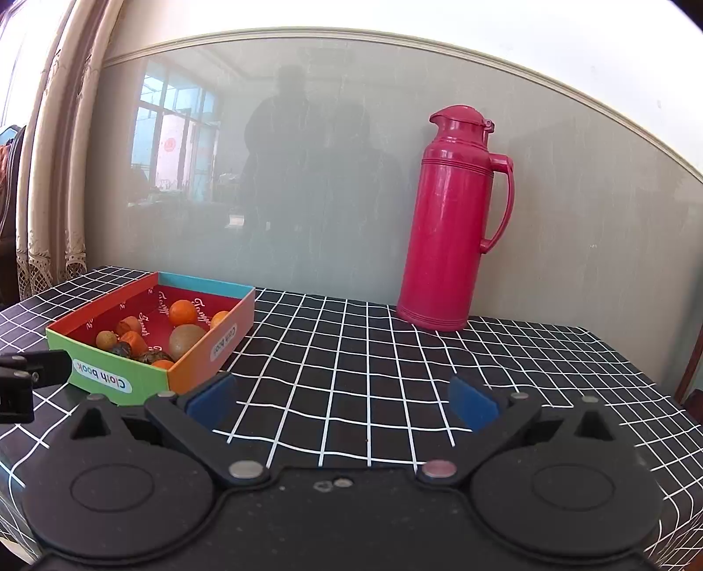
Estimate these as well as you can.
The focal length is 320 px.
Tell me the distance between the camera and pixel (252, 540).
(A) 3.8 centimeters
(B) 2.2 centimeters
(A)
Of pixel (388, 23) and pixel (598, 413), which has the smaller depth?
(A) pixel (598, 413)
(B) pixel (388, 23)
(A)
Is the camera closer to pixel (335, 303) than to pixel (481, 345)?
(A) No
(B) Yes
(A)
how far away is pixel (490, 102) from pixel (561, 345)
(A) 49.5 centimeters
(B) 30.4 centimeters
(C) 131.6 centimeters
(D) 80.7 centimeters
(A)
In three-dimensional space, how far apart are pixel (598, 413) and pixel (388, 23)?
(A) 48.5 centimeters
(B) 32.4 centimeters
(C) 72.7 centimeters
(C)
please estimate depth for pixel (490, 102)
(A) 52.3 centimeters
(B) 11.4 centimeters
(C) 24.4 centimeters
(A)
